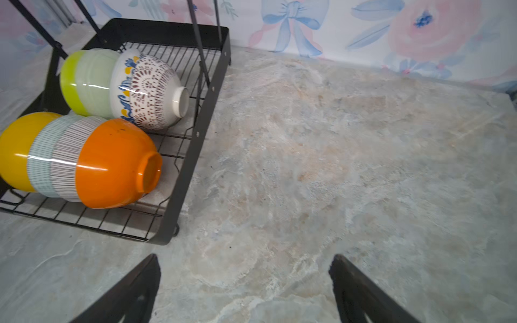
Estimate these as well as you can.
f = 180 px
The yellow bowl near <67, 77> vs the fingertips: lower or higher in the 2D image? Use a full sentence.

In the 2D image, the yellow bowl near <67, 77> appears higher than the fingertips.

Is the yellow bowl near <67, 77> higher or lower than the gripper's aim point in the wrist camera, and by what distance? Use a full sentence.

In the gripper frame, the vertical correction needed to align with the yellow bowl near <67, 77> is 7.2 centimetres up.

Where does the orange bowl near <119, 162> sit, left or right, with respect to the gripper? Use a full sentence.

To reach the orange bowl near <119, 162>, the hand has to go left.

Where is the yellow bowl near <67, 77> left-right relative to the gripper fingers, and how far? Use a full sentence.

The side offset from the fingertips to the yellow bowl near <67, 77> works out to 27.1 centimetres to the left.

